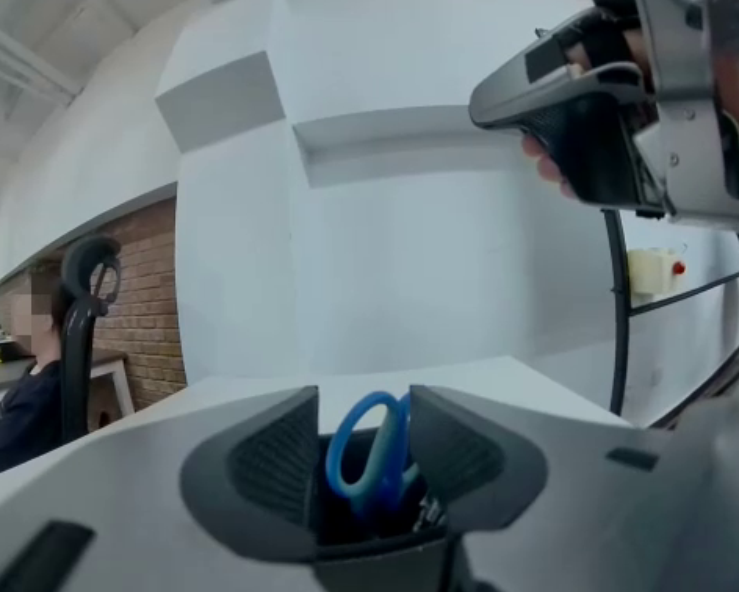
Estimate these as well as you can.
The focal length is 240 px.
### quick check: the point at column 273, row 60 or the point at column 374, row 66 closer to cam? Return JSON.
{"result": "point at column 273, row 60"}

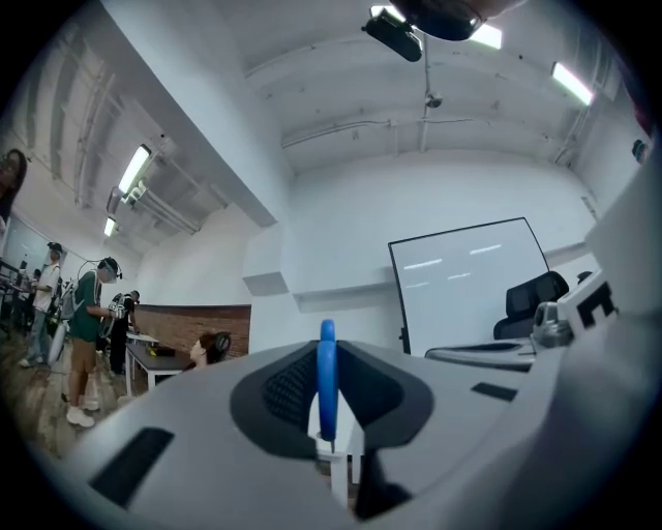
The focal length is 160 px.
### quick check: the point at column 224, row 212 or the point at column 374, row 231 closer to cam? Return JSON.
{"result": "point at column 374, row 231"}

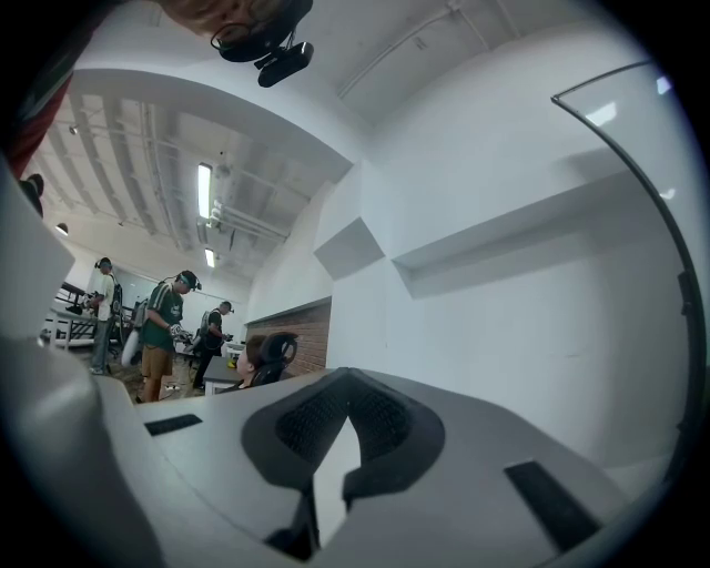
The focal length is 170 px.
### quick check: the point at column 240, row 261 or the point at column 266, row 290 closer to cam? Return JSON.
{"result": "point at column 266, row 290"}

